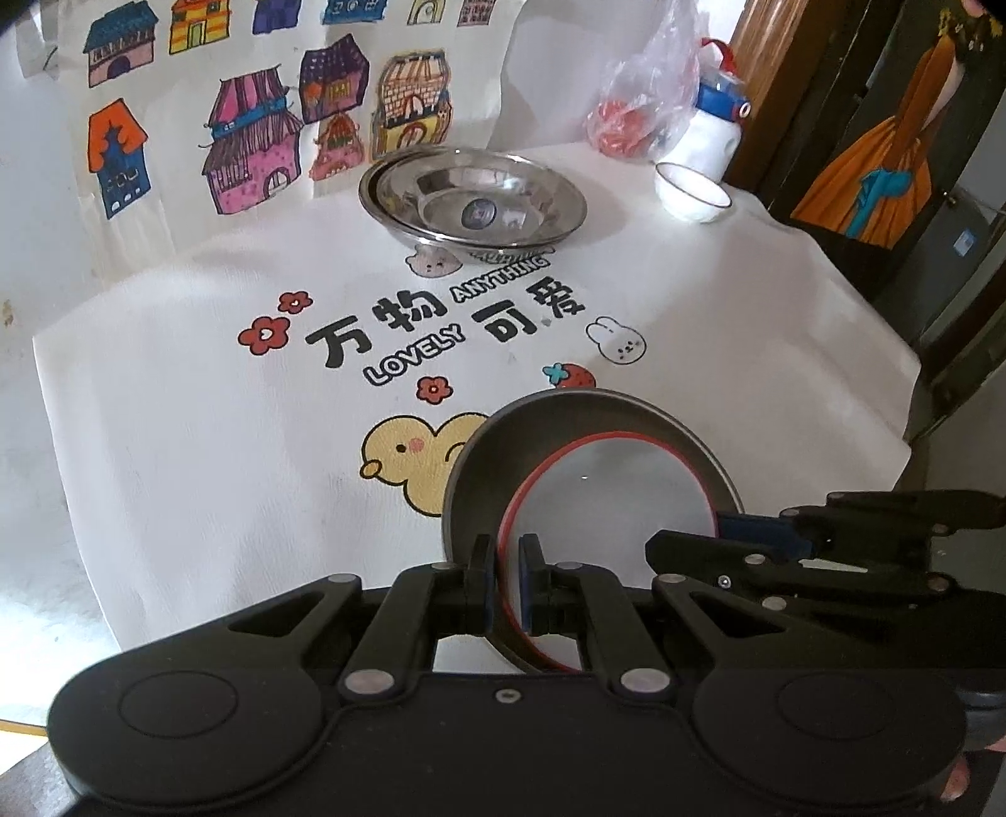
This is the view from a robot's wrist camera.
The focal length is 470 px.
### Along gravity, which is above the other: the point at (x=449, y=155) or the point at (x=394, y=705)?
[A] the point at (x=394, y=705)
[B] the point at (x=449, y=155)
A

